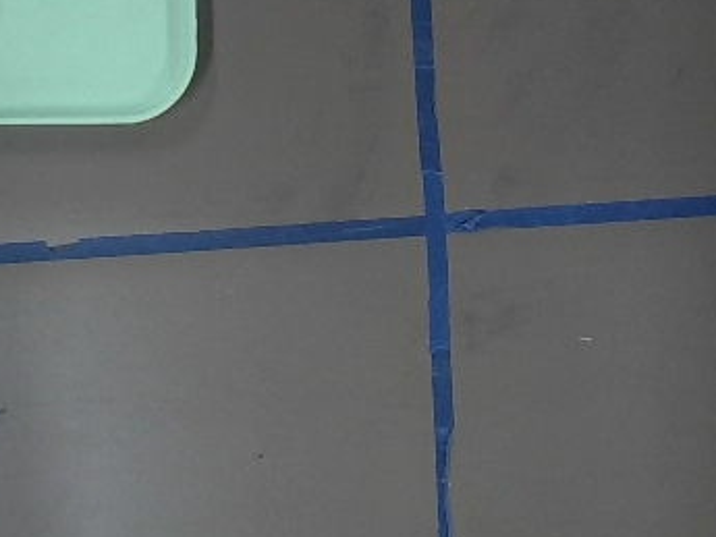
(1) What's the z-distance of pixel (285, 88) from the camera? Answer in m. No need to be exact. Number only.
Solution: 0.46
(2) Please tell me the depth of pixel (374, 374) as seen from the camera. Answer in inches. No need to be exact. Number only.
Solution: 19
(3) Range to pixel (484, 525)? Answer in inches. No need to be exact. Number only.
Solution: 19
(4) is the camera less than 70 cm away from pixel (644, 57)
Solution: Yes
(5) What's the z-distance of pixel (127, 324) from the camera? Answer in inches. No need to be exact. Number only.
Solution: 18
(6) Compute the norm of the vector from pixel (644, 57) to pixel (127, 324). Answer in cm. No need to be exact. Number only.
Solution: 28
